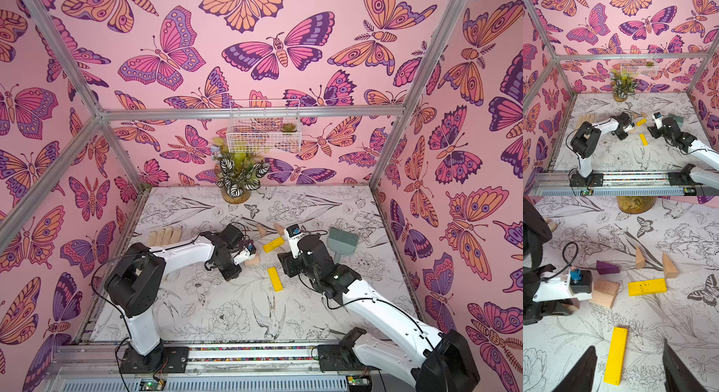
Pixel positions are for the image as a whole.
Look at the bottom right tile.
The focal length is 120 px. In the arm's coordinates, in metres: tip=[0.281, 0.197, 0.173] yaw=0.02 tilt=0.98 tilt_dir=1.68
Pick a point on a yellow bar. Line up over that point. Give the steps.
Yellow bar: pixel (646, 287)
Going straight down, the gripper lands at: (640, 354)
Offset right in the picture ≈ 0.023 m
Offset up in the picture ≈ 0.133 m
Picture right, in the arm's axes = (cos(yaw), sin(yaw)) = (cos(0.02), sin(0.02)) = (1.000, 0.020)
Picture up, in the arm's axes = (-sin(yaw), cos(yaw)) = (-0.020, 1.000)
Move = offset right × picture right + offset up × picture up = 0.023 × (1.000, 0.020) + 0.133 × (-0.020, 1.000) = (0.020, 0.133) m
Goal = tip + move = (0.281, 0.197) + (0.020, 0.133) = (0.301, 0.330) m
Distance to move = √(0.020² + 0.133²) = 0.134 m
Lined up before the move (within 0.02 m)? 0.134 ≥ 0.02, so no
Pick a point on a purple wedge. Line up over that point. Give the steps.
Purple wedge: pixel (606, 268)
Going straight down, the gripper lands at: (640, 354)
Offset right in the picture ≈ -0.077 m
Offset up in the picture ≈ 0.182 m
Picture right, in the arm's axes = (cos(yaw), sin(yaw)) = (cos(0.02), sin(0.02)) = (1.000, 0.020)
Picture up, in the arm's axes = (-sin(yaw), cos(yaw)) = (-0.020, 1.000)
Move = offset right × picture right + offset up × picture up = -0.077 × (1.000, 0.020) + 0.182 × (-0.020, 1.000) = (-0.081, 0.180) m
Goal = tip + move = (0.281, 0.197) + (-0.081, 0.180) = (0.200, 0.377) m
Distance to move = √((-0.081)² + 0.180²) = 0.197 m
Lined up before the move (within 0.02 m)? 0.197 ≥ 0.02, so no
